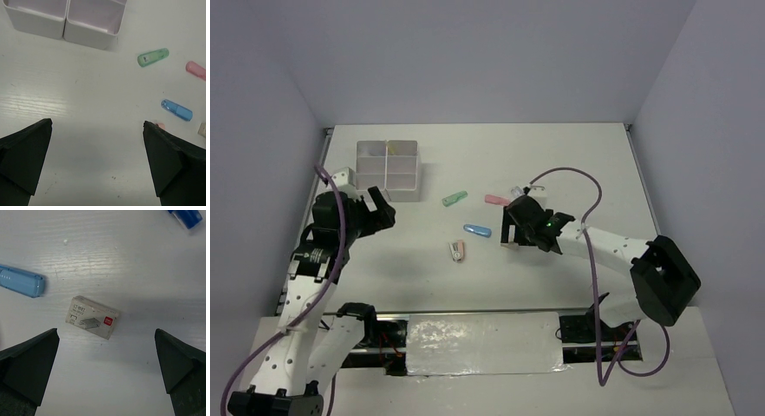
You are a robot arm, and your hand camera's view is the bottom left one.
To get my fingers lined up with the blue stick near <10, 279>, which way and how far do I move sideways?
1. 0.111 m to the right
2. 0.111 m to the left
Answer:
2
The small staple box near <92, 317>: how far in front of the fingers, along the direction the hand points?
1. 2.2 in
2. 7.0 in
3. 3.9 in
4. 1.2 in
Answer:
4
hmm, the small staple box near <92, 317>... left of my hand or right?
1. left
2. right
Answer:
1
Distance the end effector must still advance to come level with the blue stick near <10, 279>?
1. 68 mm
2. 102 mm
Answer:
1
